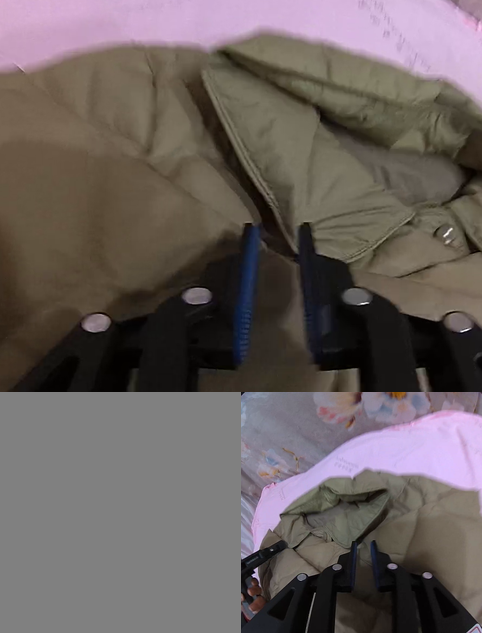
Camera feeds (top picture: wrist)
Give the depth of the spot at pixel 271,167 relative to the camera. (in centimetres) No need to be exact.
Roughly 14 cm
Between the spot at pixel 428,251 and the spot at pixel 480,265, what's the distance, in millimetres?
Roughly 42 mm
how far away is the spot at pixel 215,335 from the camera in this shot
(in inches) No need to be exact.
Roughly 3 in
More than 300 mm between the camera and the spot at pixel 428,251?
No
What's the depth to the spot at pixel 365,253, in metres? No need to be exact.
Roughly 0.15 m
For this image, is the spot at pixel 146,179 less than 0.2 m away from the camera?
Yes
